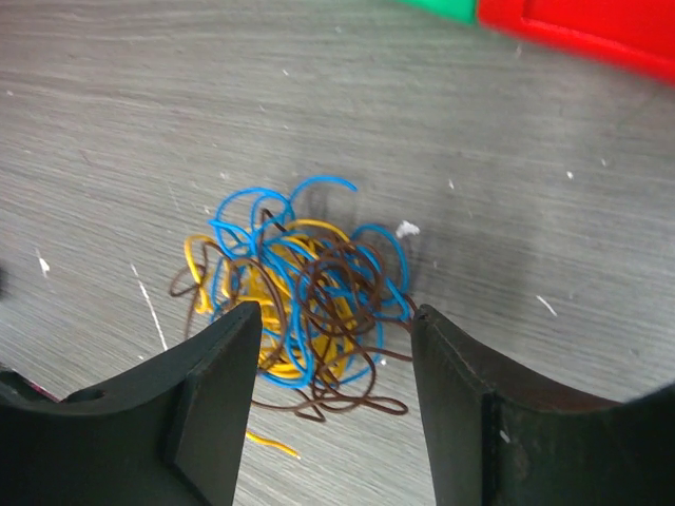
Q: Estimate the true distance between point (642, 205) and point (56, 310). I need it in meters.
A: 0.364 meters
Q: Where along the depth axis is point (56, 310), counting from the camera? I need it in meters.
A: 0.333 meters
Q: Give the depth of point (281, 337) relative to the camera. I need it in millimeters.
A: 177 millimeters
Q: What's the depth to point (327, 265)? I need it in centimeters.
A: 18.3 centimeters
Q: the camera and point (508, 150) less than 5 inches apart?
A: nope
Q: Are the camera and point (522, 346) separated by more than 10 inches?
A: nope
